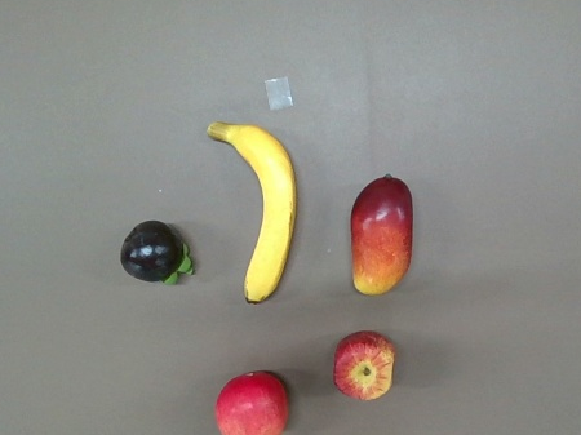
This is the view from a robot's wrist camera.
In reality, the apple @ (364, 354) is 6.0 cm wide.
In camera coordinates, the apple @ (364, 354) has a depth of 51.5 cm.
